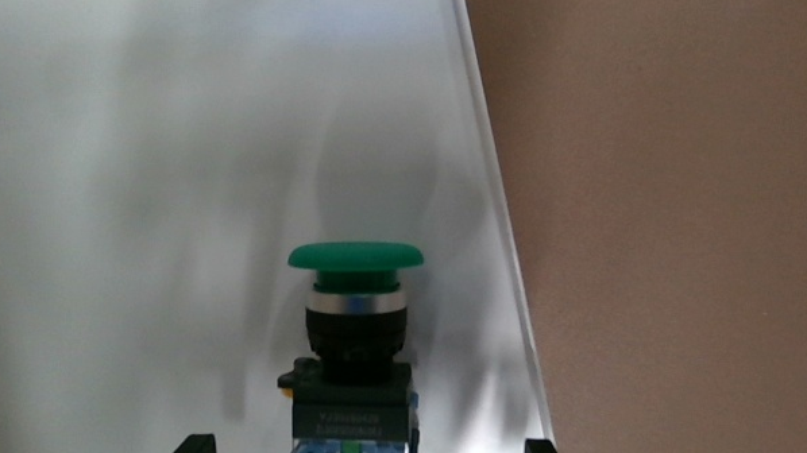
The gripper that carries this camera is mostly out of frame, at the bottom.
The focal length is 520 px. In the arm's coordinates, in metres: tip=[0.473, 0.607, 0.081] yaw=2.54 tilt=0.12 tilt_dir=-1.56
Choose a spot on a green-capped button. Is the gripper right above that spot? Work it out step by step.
Green-capped button: at (354, 380)
Where the gripper would land: (375, 450)
Error right in the image ≈ -0.004 m
Error up in the image ≈ 0.025 m
Image right, in the arm's axes = (cos(yaw), sin(yaw)) = (cos(2.54), sin(2.54)) = (-0.824, 0.566)
Image up, in the arm's axes = (-sin(yaw), cos(yaw)) = (-0.566, -0.824)
Move = error right * image right + error up * image up = -0.004 * (-0.824, 0.566) + 0.025 * (-0.566, -0.824) = (-0.011, -0.023) m
New position = tip + move = (0.473, 0.607) + (-0.011, -0.023) = (0.462, 0.584) m
Length of the move = sqrt((-0.011)^2 + (-0.023)^2) = 0.025 m
Lined up (within 0.02 m)? 0.025 >= 0.02, so no
